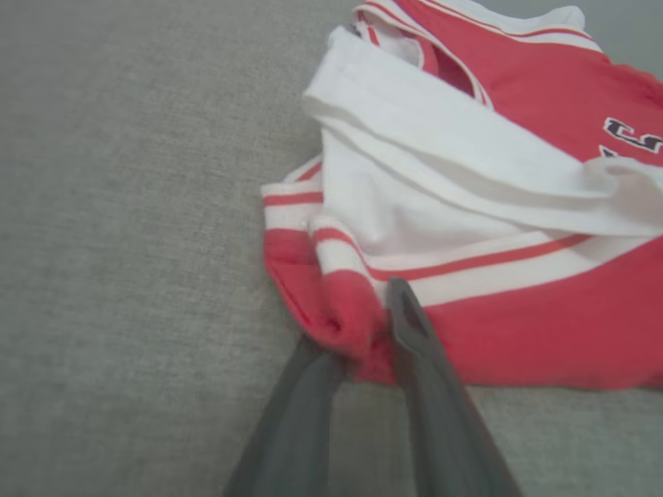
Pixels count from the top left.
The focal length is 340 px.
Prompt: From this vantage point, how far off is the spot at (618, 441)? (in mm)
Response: 84

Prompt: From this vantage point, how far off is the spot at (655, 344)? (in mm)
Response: 93

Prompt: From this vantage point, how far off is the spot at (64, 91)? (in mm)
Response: 125

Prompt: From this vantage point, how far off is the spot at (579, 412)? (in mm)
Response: 87

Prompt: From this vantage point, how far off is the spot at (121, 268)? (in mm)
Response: 94

